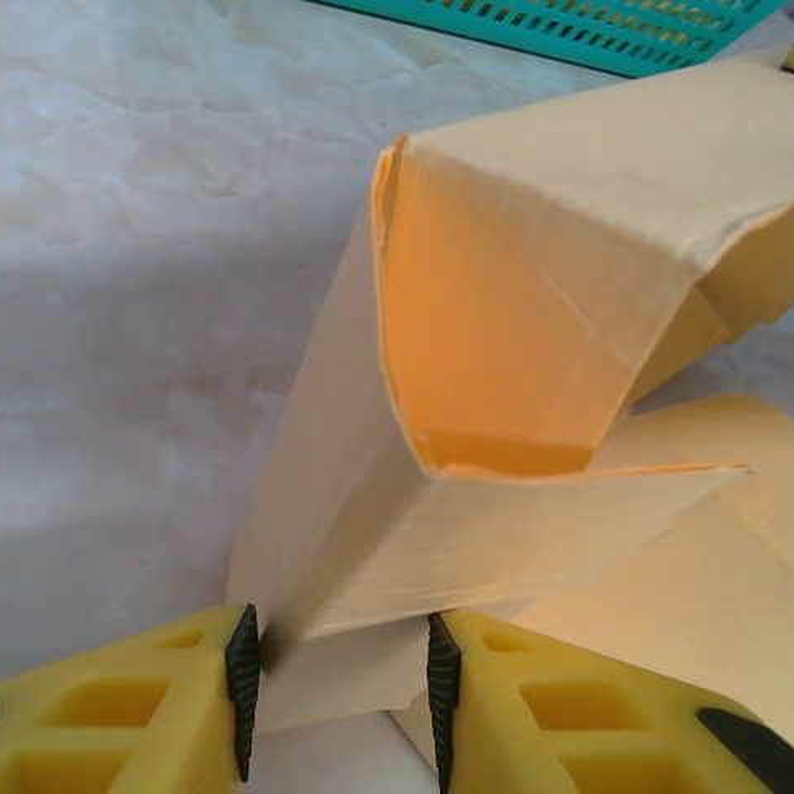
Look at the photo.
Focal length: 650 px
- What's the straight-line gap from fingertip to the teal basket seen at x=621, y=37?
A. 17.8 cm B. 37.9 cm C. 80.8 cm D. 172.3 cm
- B. 37.9 cm
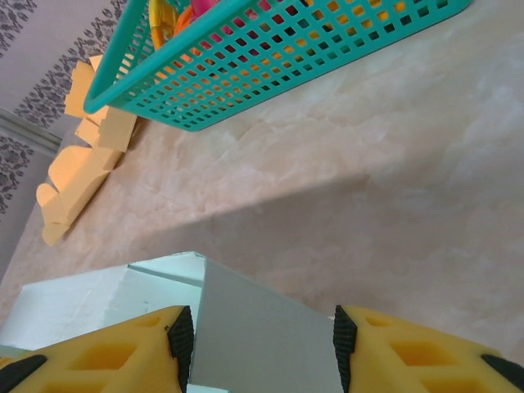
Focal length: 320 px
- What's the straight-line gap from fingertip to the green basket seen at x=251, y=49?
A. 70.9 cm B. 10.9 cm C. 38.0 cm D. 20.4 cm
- D. 20.4 cm
